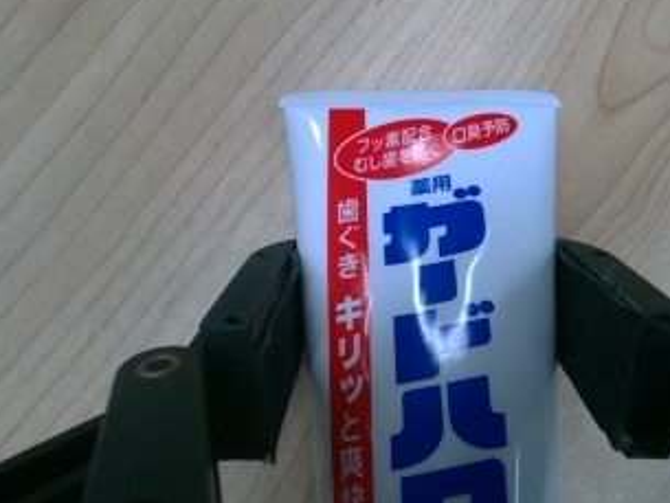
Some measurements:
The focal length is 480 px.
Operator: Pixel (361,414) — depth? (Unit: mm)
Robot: Approximately 83 mm.
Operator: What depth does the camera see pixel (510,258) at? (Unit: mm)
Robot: Approximately 90 mm.
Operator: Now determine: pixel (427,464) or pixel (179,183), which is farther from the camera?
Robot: Pixel (179,183).
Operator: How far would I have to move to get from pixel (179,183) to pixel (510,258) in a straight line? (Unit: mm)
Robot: Approximately 77 mm.
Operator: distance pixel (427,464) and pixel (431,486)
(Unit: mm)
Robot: Approximately 4 mm.
